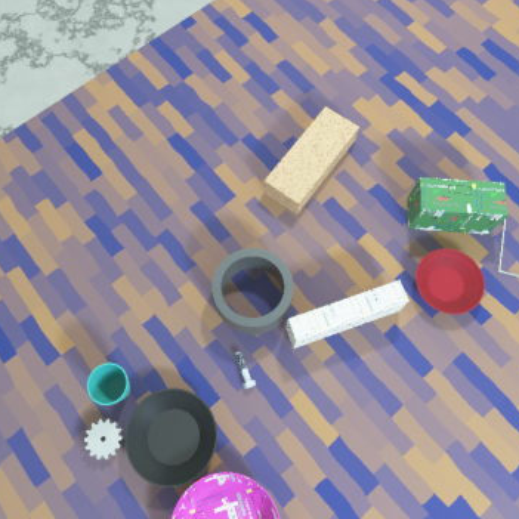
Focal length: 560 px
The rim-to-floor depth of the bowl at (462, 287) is 0.016 m.
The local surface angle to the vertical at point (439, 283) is 90°.
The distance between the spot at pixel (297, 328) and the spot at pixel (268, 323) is 0.035 m.
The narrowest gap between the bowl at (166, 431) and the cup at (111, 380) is 0.017 m.
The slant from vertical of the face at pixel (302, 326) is 89°.
